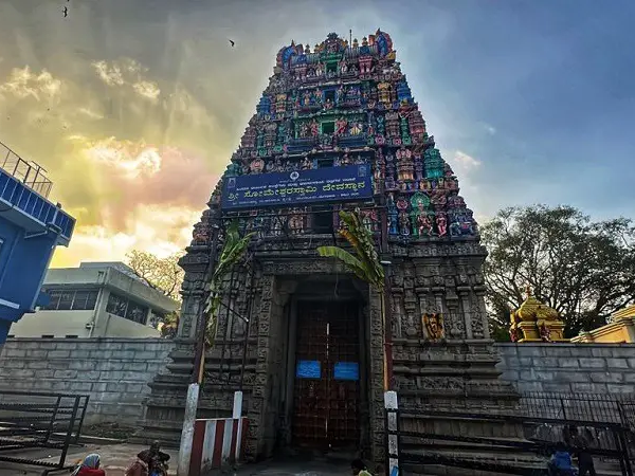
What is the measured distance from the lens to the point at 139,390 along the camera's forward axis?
496 inches

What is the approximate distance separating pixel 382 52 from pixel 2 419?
18477 mm

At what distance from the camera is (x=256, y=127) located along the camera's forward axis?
15.8m

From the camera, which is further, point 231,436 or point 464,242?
point 464,242

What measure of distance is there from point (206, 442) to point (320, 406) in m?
4.80

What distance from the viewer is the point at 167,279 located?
31.0 meters

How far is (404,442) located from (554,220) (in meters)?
20.1

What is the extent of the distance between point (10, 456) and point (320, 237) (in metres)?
9.17

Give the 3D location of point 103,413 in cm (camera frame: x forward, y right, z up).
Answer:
(1254, -735, -599)

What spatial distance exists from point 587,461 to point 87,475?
24.2 ft

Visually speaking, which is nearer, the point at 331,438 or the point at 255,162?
the point at 331,438

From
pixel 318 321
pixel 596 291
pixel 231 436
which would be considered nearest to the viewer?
pixel 231 436

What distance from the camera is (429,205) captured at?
12.8m

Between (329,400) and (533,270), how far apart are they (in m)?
18.4

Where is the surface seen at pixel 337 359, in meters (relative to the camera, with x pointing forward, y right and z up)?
(12.20, 0.62, -3.93)

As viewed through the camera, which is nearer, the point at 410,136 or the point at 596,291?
the point at 410,136

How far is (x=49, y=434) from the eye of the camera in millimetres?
7837

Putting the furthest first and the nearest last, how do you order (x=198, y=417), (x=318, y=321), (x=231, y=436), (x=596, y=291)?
(x=596, y=291), (x=318, y=321), (x=198, y=417), (x=231, y=436)

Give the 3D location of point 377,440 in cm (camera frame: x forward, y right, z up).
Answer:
(909, 143, -488)

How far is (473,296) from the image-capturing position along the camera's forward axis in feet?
37.0

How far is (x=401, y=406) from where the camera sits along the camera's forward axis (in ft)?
33.0

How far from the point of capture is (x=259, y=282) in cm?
1203

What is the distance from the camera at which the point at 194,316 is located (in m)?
12.1
